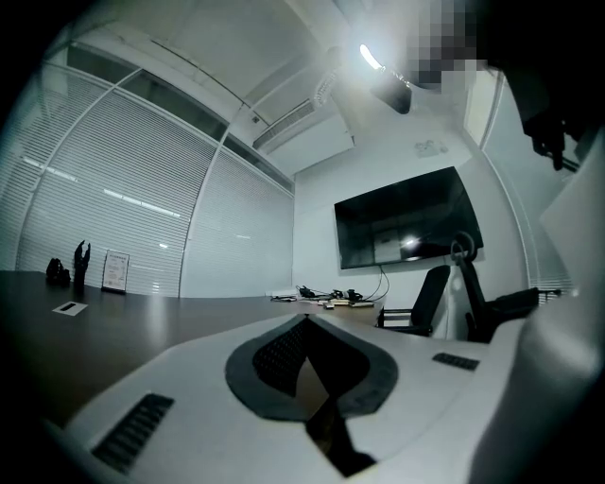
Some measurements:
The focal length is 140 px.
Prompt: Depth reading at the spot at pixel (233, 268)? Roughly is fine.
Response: About 122 cm from the camera.

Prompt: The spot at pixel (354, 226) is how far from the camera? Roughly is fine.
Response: Approximately 135 cm.

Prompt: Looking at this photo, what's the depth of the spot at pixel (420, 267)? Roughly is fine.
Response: Maybe 106 cm.

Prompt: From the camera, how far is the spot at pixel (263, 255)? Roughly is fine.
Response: Looks like 154 cm.

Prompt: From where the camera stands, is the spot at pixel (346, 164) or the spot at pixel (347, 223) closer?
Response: The nearer one is the spot at pixel (347, 223).

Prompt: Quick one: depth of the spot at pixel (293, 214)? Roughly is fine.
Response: I'd say 213 cm.

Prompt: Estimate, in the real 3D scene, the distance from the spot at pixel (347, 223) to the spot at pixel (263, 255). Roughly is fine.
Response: 96 cm

